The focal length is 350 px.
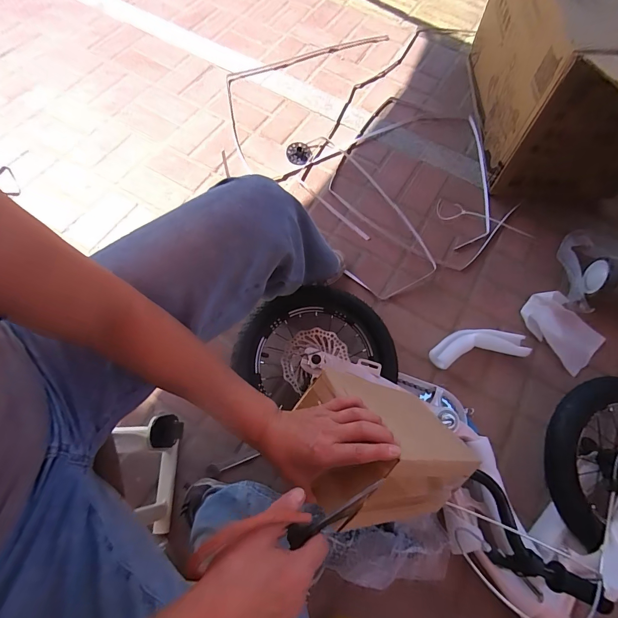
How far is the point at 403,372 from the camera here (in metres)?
0.79

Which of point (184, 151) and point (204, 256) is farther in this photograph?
point (184, 151)

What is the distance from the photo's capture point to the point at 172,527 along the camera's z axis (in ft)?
2.19

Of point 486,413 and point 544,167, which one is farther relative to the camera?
point 544,167

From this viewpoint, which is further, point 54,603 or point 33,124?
point 33,124

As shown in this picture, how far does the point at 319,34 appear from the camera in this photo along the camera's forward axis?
1.28 meters

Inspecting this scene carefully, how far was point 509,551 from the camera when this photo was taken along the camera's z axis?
23.81 inches

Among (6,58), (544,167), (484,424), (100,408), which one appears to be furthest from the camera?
(6,58)

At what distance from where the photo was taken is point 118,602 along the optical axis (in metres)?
0.33

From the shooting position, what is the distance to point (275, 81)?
3.757 ft

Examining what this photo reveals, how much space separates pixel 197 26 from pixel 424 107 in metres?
0.88

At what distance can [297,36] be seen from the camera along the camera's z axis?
128.4 cm

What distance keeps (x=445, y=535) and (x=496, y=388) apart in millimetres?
346

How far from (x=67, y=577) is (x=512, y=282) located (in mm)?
1026

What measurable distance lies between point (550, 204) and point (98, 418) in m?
1.19

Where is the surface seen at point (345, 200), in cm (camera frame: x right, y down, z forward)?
(10.6, -31.7, 101.8)

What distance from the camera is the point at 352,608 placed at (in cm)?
65.7

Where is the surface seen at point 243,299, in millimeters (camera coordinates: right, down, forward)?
(-87, -12, 462)

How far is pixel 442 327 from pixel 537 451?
337mm

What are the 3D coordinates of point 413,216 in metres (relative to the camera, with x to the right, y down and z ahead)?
(0.293, -0.258, 0.979)

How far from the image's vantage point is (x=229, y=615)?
25.3cm

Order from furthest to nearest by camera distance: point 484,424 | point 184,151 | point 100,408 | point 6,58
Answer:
point 6,58, point 184,151, point 484,424, point 100,408

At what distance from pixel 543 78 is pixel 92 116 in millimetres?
1184
